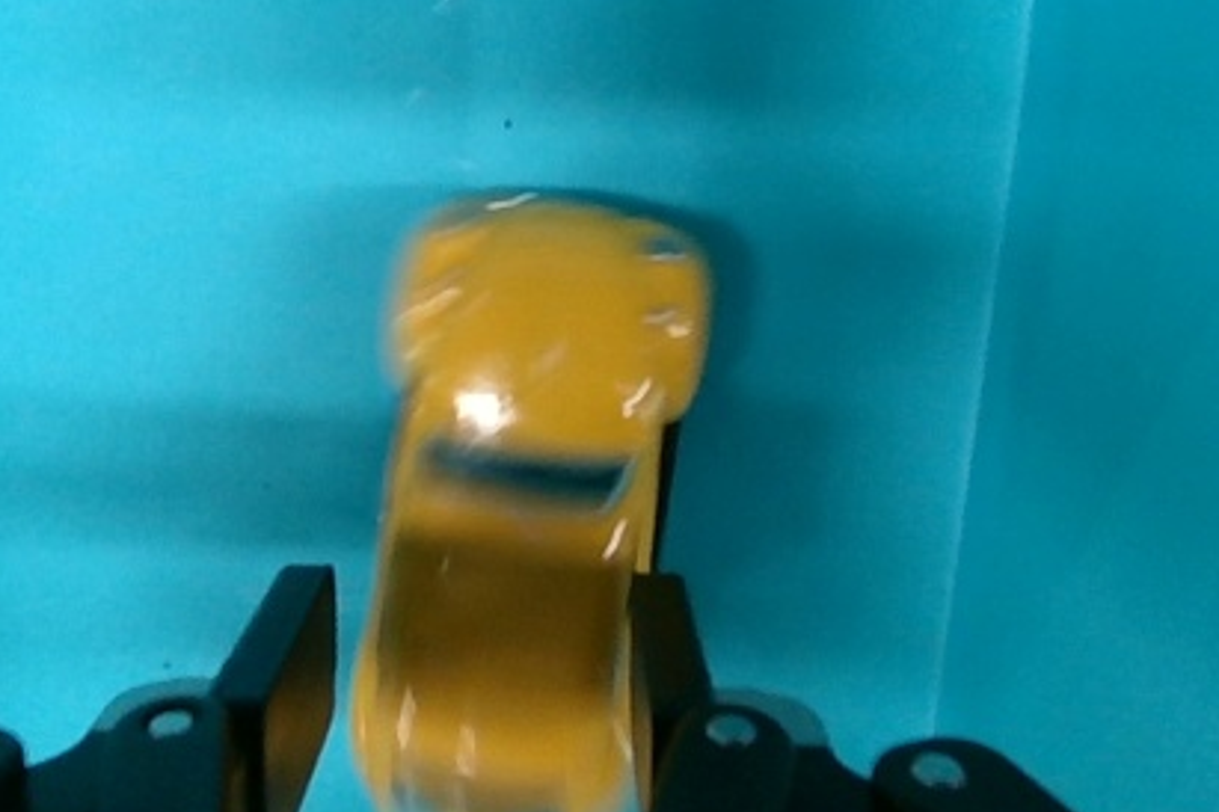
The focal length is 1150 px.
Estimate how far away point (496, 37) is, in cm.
19.6
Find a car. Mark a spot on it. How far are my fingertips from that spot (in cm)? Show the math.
Where the fingertips would meet: at (479, 678), depth: about 16.4 cm
Car: at (547, 312), depth: about 16.3 cm
Forward = object depth - fingertip depth = 16.3 - 16.4 = -0.1 cm
Right of the fingertips: about 1.0 cm
Down from the fingertips: about -5.3 cm
Distance = sqrt(forward^2 + right^2 + down^2) = sqrt((-0.1)^2 + 1.0^2 + (-5.3)^2) = 5.4 cm
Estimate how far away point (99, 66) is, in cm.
19.5
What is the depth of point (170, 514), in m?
0.217
